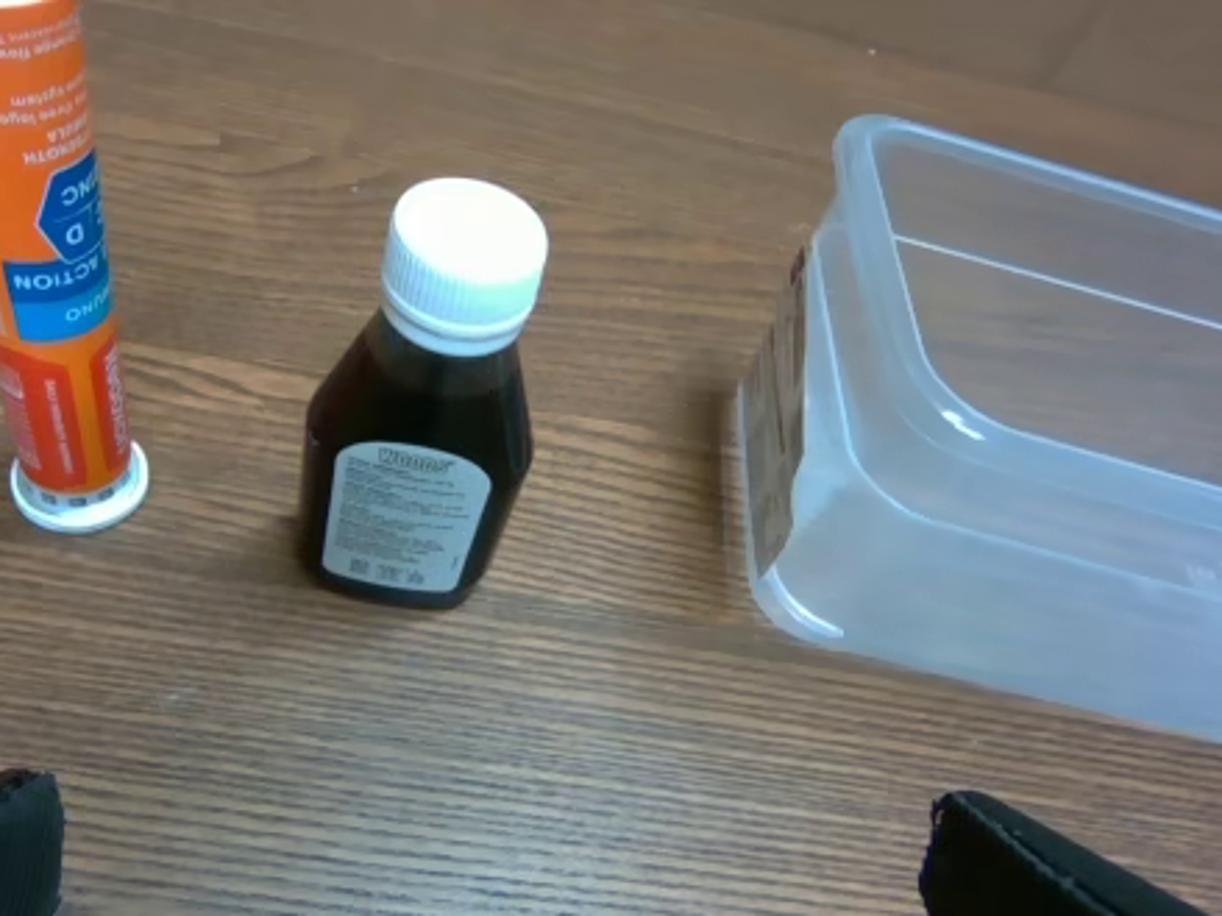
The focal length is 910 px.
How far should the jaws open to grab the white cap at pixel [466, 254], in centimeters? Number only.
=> 2.8
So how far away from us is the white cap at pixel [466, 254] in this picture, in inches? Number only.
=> 6.3
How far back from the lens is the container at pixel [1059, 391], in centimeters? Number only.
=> 32.4
